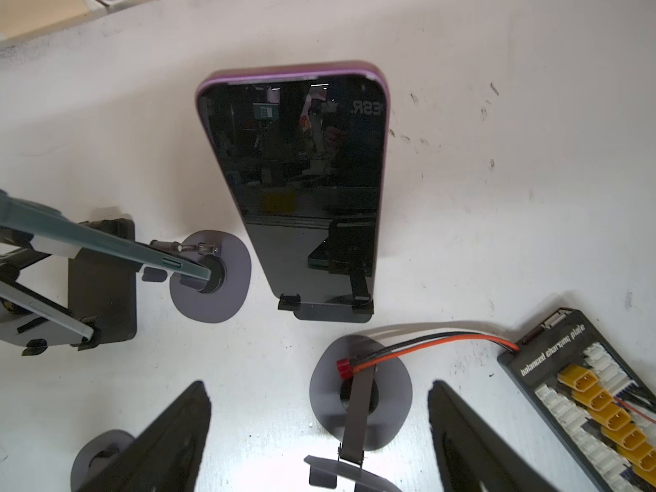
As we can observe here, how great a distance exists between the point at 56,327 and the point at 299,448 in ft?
0.71

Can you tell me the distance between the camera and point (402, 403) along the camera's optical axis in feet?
0.77

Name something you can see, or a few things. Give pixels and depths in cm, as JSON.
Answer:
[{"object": "purple-edged phone", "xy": [295, 170], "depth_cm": 11.5}]

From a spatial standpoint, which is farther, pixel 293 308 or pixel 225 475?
pixel 225 475

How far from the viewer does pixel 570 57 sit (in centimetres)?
25.0

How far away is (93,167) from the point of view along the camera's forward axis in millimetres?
294

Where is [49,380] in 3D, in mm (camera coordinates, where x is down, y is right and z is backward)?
(127, -282, -274)

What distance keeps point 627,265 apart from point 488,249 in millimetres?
104

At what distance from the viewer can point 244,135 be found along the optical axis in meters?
0.10

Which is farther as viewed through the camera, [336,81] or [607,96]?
[607,96]

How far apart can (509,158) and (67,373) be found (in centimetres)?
46.4

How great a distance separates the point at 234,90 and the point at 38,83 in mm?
408

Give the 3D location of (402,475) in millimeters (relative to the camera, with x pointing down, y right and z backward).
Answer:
(173, 60, -230)

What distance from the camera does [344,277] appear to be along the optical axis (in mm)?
172

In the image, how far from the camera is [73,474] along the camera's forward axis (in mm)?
261

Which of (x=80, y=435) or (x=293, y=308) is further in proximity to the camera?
(x=80, y=435)

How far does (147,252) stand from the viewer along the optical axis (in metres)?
0.14

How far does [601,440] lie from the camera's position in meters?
0.21
